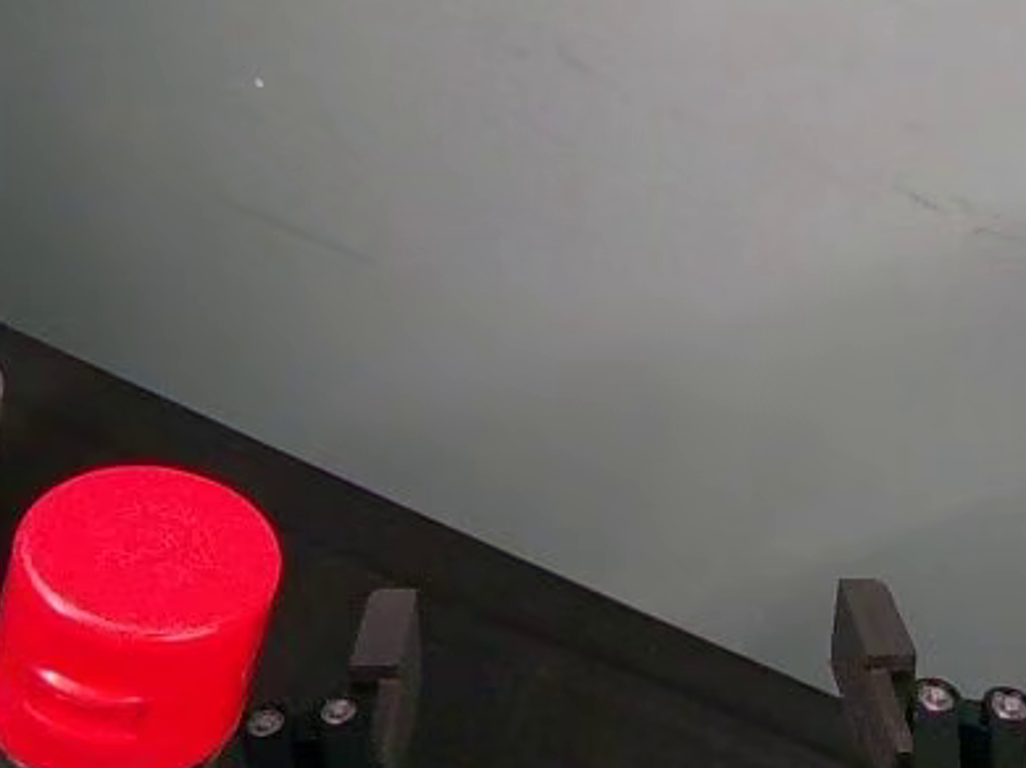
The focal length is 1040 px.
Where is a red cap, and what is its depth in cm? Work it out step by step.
Pixel: (146, 569)
Endpoints: (3, 598), (253, 661)
Apparent size = √((253 − 3)² + (661 − 598)²) = 258 px
Physical size ≈ 2.7 cm
Depth = focal length × physical size ÷ apparent size = 1040 × 2.7 ÷ 258 = 10.9 cm
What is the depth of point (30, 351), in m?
0.413
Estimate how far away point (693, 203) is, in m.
0.658
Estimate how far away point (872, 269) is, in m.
0.649
